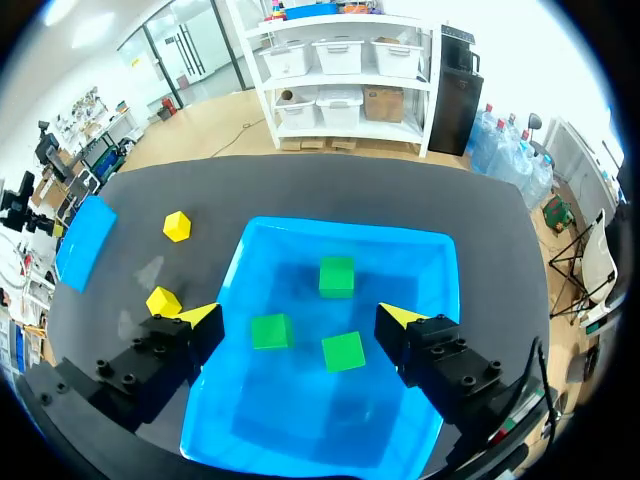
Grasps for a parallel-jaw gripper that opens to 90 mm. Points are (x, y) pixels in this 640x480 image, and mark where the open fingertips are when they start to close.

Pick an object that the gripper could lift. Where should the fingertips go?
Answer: [[169, 248], [192, 213]]

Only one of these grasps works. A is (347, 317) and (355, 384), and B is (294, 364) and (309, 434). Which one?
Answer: A

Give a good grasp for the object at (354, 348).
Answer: [[315, 358], [372, 345]]

